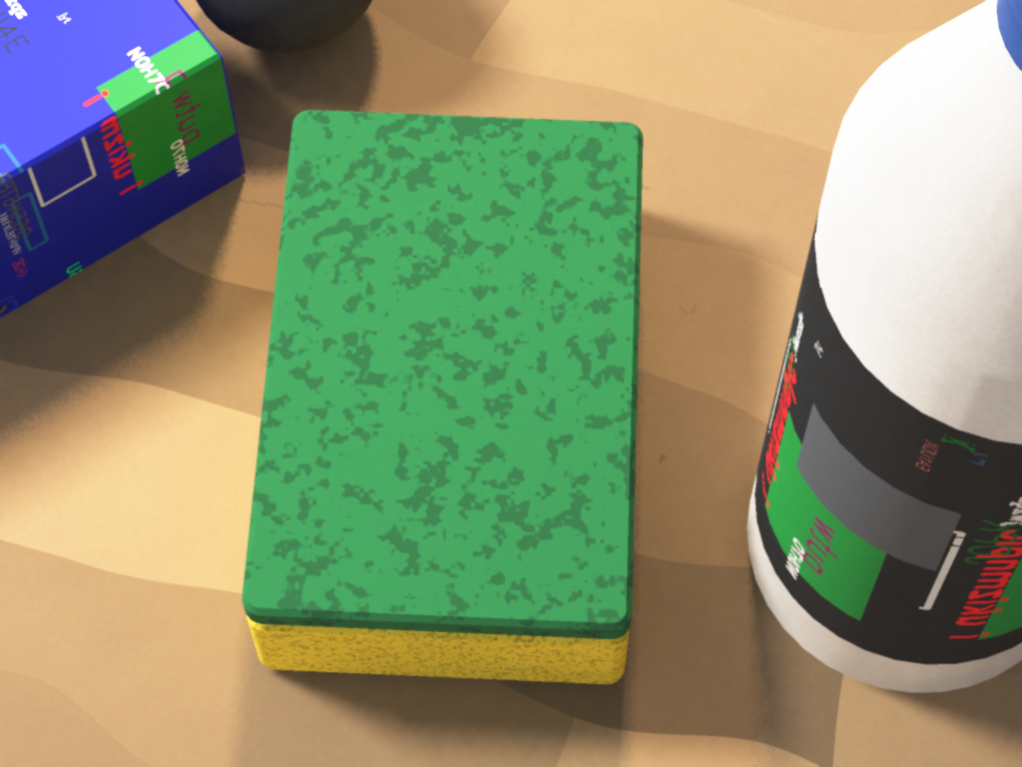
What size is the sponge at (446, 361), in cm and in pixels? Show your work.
Real span ≈ 10.2 cm
Edge pixels: (433, 675), (458, 115)
Span in pixels = √((458 − 433)² + (675 − 115)²) = 561 px
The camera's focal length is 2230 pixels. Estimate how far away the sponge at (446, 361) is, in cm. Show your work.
Distance = focal length × real span ÷ span in pixels = 2230 × 10.2 ÷ 561 = 40.5 cm
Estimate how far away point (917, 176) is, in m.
0.28
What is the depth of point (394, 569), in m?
0.37
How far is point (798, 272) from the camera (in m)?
0.43
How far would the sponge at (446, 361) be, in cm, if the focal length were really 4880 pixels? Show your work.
Distance = focal length × real span ÷ span in pixels = 4880 × 10.2 ÷ 561 = 88.7 cm
